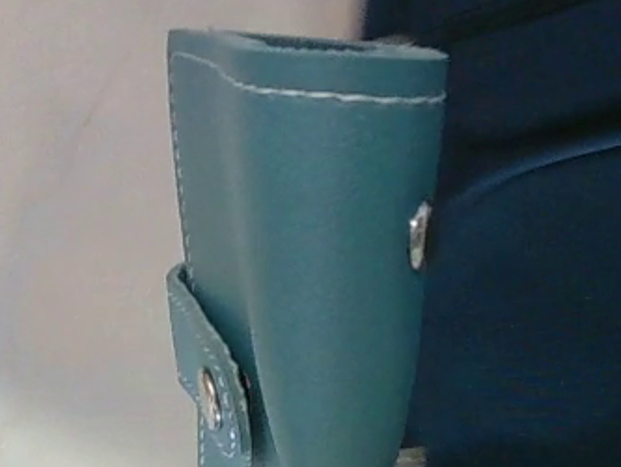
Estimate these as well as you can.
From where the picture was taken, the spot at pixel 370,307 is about 3 in away.
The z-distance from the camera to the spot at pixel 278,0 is 16 in.
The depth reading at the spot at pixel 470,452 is 8 in.
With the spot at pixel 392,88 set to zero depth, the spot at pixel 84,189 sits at 16 in.
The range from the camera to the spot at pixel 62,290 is 18 in.
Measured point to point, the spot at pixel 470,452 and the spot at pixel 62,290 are 12 in apart.
